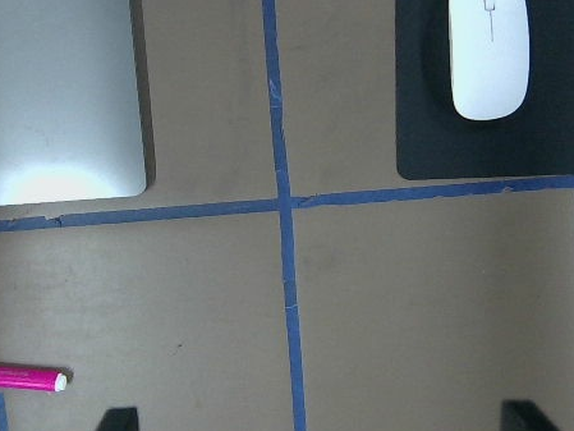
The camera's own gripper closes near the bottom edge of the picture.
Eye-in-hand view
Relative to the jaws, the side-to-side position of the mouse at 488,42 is 146 millimetres to the right.
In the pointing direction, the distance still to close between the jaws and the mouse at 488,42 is 295 millimetres.
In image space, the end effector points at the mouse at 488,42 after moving up.
